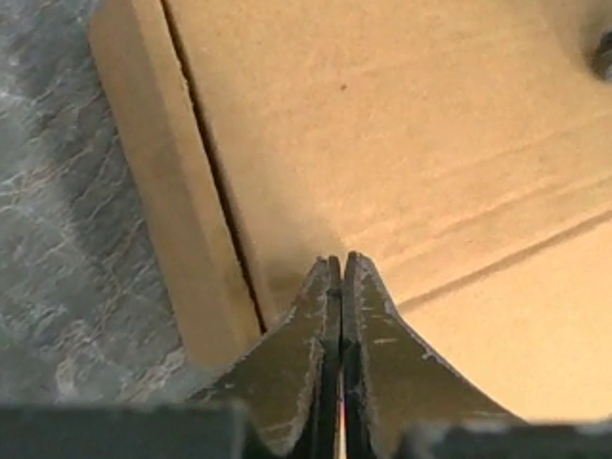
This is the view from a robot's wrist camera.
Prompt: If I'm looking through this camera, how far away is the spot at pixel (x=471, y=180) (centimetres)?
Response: approximately 17.6 centimetres

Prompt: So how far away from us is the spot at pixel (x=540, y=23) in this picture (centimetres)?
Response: approximately 19.0 centimetres

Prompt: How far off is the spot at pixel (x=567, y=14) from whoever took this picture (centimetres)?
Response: approximately 19.5 centimetres

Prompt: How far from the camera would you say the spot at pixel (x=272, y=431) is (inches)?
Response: approximately 2.8 inches

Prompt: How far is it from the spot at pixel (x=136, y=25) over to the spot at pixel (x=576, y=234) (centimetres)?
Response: approximately 11.8 centimetres

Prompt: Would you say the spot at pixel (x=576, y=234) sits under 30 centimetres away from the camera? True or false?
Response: true

